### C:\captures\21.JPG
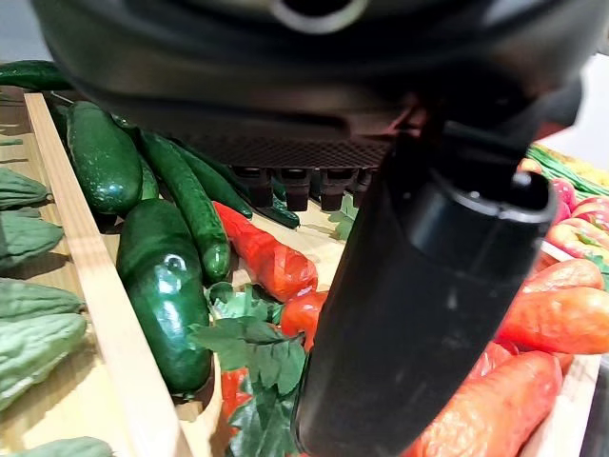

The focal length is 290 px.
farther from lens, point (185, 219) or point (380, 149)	point (185, 219)
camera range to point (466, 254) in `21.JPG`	48 mm
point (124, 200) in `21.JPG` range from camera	236 mm
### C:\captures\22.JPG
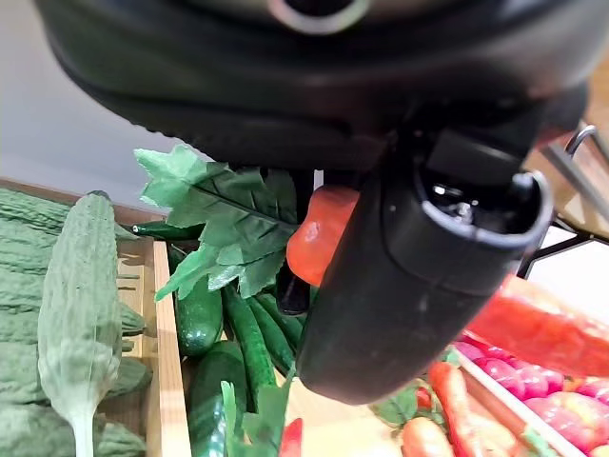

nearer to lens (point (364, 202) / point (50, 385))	point (364, 202)
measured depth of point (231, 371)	262 mm
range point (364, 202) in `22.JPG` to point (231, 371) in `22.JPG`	254 mm
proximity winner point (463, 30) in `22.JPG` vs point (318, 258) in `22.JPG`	point (463, 30) in `22.JPG`
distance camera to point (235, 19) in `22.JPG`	42 mm
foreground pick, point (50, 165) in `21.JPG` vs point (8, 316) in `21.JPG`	point (8, 316) in `21.JPG`
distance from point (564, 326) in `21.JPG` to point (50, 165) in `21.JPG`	378 mm
